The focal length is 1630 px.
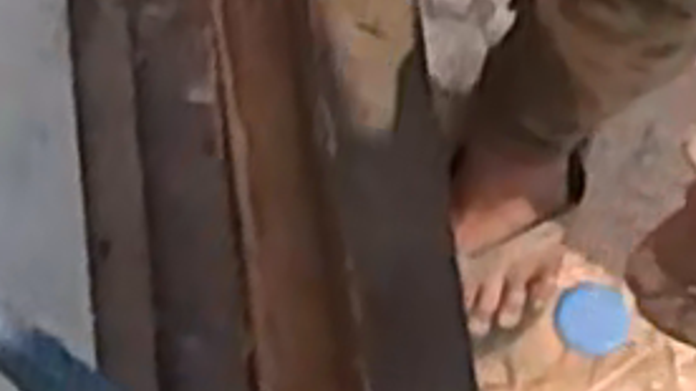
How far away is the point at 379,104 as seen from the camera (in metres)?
0.678

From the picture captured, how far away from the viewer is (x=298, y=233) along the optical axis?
714 mm

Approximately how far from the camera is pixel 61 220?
3.582ft

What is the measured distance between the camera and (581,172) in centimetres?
121.1

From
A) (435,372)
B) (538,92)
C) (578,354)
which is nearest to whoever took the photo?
(435,372)

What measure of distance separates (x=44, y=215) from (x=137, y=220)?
112mm

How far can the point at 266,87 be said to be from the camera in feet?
2.413

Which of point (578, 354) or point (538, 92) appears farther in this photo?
point (578, 354)

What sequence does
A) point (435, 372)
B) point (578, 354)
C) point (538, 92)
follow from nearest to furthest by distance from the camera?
point (435, 372)
point (538, 92)
point (578, 354)

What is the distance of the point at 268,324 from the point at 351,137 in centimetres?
9.4

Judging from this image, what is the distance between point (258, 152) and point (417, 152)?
0.085 meters

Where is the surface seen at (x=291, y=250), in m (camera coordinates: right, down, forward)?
(-0.024, 0.024, 0.713)

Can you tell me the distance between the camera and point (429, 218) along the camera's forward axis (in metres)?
0.665

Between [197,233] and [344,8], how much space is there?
1.892 ft

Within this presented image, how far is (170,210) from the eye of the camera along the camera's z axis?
1.241 meters

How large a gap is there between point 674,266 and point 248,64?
0.894ft

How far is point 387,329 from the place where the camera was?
649 millimetres

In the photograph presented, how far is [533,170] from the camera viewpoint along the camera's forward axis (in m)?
1.220

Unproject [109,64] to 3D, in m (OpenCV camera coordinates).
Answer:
(-0.174, -0.097, 1.214)

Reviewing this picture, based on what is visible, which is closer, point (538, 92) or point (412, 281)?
point (412, 281)

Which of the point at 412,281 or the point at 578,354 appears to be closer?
the point at 412,281

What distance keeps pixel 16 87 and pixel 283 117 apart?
1.379 ft

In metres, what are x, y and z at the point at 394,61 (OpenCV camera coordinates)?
(0.019, -0.056, 0.683)
